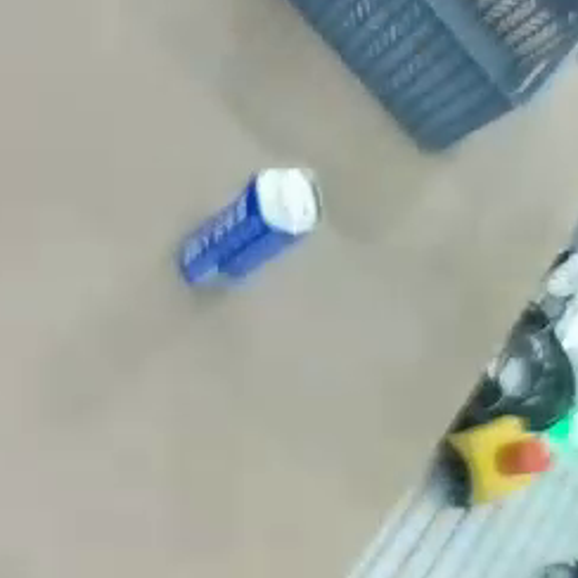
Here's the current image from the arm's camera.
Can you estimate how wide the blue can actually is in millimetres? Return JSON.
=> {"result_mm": 44}
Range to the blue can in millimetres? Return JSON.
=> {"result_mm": 533}
